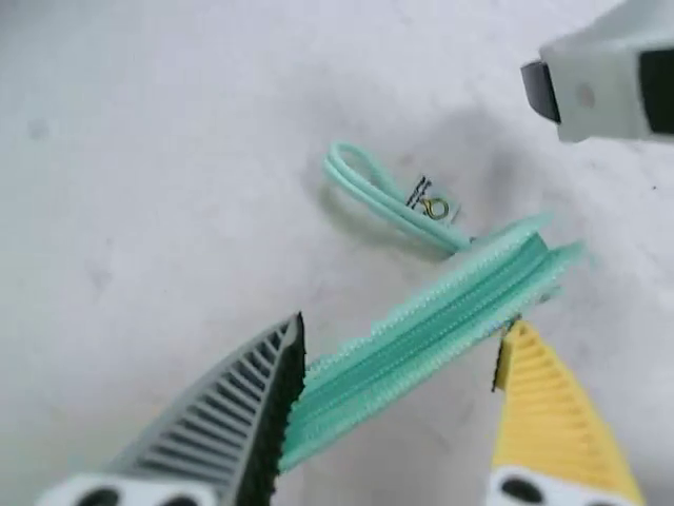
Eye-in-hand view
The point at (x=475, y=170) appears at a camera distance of 277 mm.
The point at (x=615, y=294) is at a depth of 253 mm.
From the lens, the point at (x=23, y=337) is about 264 mm away.
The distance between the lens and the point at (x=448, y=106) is 290 mm.
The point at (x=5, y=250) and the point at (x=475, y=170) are 278 mm apart.
